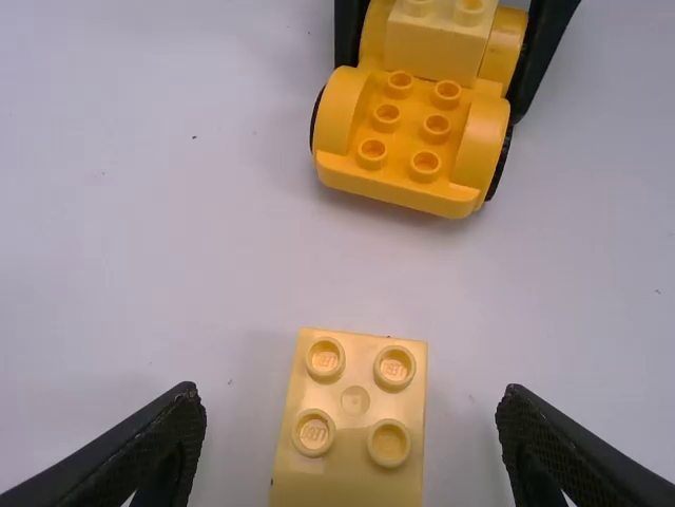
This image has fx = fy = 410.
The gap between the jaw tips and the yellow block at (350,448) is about 0.010 m.
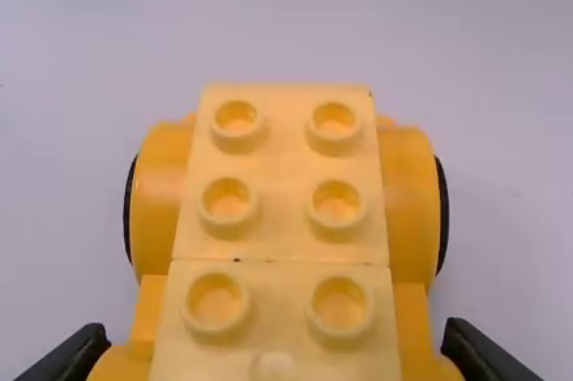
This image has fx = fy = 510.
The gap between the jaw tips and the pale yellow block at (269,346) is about 0.030 m.
